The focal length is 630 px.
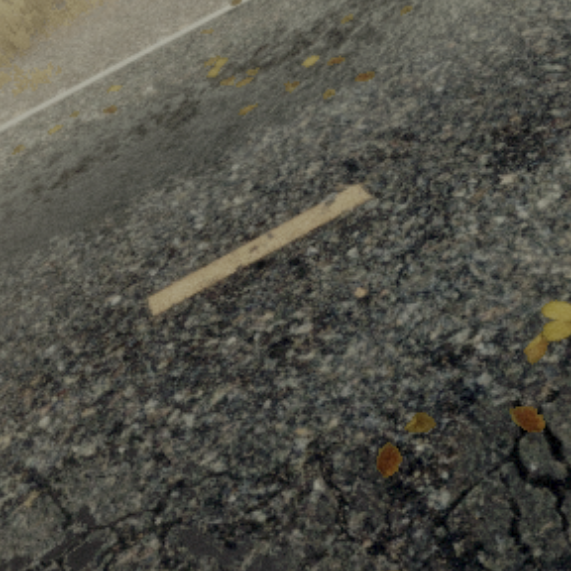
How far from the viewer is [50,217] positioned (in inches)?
194

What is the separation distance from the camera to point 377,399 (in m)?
3.00

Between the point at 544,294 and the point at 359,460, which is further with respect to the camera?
the point at 544,294

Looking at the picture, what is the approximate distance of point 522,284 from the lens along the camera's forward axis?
125 inches

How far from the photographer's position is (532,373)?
285 centimetres

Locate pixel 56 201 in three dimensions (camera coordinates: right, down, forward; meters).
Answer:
(-1.81, -0.66, 5.06)

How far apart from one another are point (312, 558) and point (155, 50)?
17.7 ft

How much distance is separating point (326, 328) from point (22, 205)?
310 cm

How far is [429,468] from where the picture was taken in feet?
8.93

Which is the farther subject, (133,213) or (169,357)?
(133,213)

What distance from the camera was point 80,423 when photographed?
3468 mm

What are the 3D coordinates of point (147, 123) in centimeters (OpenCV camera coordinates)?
(-116, -136, 543)

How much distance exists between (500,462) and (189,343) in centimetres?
178

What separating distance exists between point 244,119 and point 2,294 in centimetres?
219

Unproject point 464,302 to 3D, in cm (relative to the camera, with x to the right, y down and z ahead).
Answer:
(91, 9, 320)

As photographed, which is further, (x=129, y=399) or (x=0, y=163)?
(x=0, y=163)

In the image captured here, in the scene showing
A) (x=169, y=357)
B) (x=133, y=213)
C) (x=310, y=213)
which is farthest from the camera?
(x=133, y=213)

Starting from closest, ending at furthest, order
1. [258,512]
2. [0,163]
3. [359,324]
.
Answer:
[258,512]
[359,324]
[0,163]

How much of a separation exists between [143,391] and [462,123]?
2572 mm

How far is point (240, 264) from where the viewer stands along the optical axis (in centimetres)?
388

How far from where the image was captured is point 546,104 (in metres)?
3.95

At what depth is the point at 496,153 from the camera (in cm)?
381

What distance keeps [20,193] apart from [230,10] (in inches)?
112
